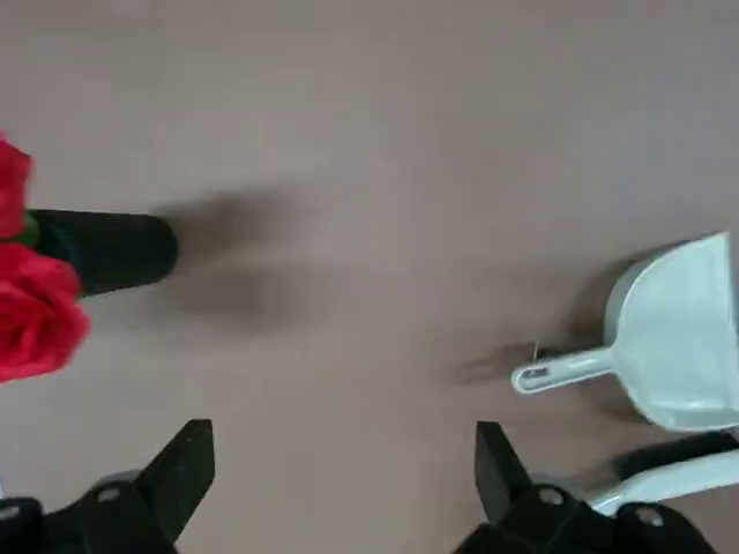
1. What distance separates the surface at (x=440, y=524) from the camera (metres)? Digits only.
0.617
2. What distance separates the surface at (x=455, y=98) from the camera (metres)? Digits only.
0.554
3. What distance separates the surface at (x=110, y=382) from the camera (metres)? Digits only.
0.650
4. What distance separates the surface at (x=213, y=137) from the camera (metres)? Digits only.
0.593
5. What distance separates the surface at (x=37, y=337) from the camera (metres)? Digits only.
0.292
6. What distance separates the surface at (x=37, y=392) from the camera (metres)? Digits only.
0.665
